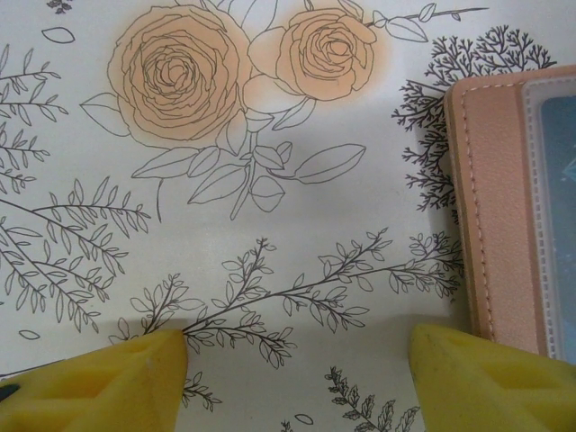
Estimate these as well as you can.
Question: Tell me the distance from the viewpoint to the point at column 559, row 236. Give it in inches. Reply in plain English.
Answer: Along the camera's viewing axis, the point at column 559, row 236 is 3.3 inches out.

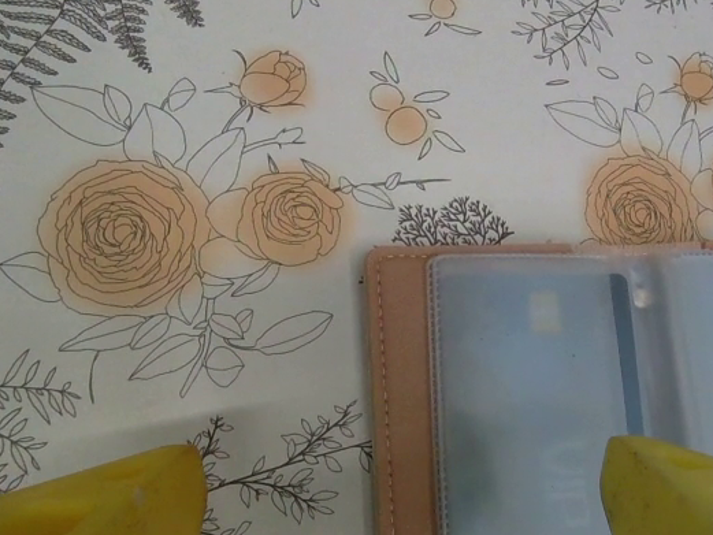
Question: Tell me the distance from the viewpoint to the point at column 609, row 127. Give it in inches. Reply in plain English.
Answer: Along the camera's viewing axis, the point at column 609, row 127 is 6.4 inches out.

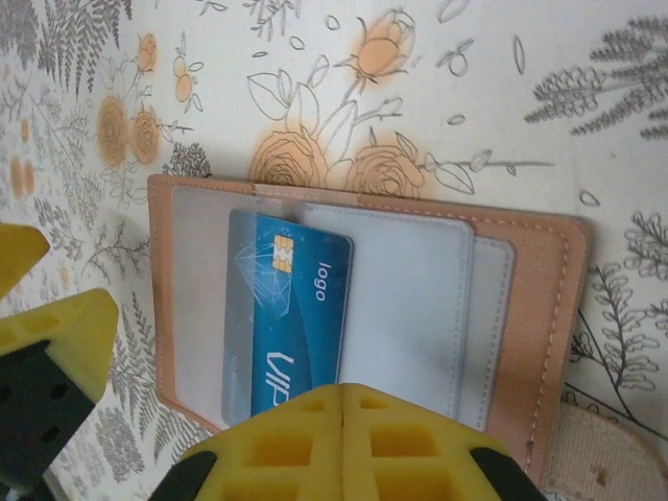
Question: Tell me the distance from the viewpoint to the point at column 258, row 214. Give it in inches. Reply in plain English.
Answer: Along the camera's viewing axis, the point at column 258, row 214 is 5.6 inches out.

